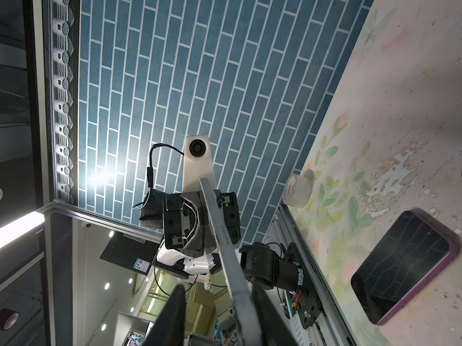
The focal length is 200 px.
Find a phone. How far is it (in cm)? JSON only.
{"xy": [416, 248], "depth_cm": 24.0}
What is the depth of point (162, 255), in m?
0.422
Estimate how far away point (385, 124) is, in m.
0.353
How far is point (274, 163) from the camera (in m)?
0.708
